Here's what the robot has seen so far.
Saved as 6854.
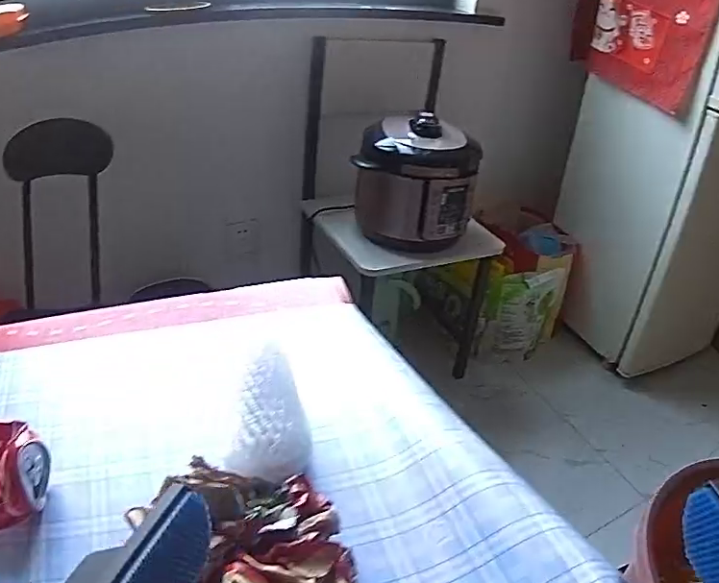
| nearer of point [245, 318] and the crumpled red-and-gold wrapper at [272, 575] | The crumpled red-and-gold wrapper at [272, 575] |
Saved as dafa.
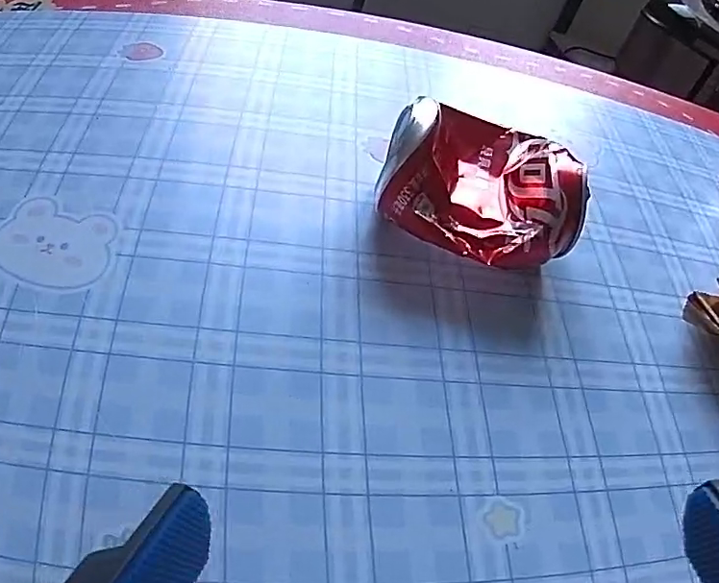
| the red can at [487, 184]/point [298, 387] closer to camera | Point [298, 387] |
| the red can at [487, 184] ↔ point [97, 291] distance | 8 in |
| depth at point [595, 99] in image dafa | 17 in |
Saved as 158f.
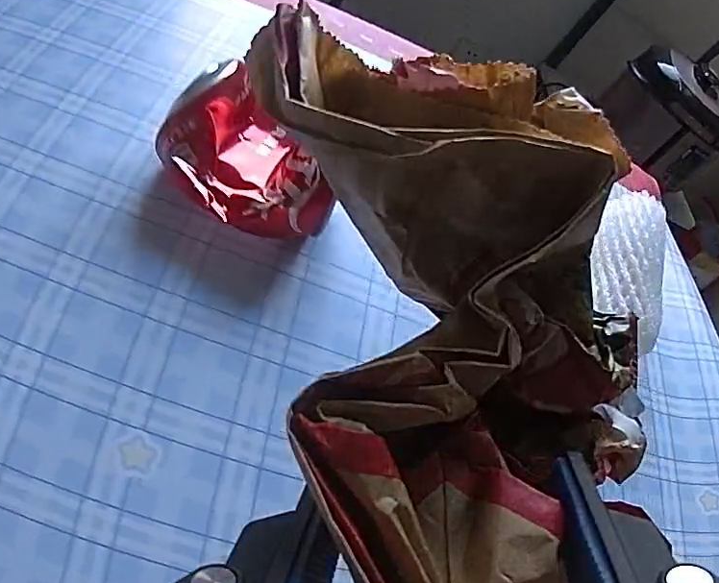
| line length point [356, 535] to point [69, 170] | 11 in |
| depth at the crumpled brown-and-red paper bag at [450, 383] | 4 in |
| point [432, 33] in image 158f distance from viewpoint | 51 in |
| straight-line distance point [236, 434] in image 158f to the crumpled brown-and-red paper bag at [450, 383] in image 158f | 7 in |
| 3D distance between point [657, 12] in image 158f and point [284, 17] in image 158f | 56 in |
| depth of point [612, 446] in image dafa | 9 in |
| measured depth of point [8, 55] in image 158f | 12 in |
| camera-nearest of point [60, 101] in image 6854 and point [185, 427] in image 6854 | Point [185, 427] in image 6854 |
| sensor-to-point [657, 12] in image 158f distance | 46 in |
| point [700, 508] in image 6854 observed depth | 4 in |
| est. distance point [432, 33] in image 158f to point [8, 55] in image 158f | 45 in |
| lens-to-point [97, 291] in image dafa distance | 9 in |
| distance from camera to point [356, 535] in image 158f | 3 in |
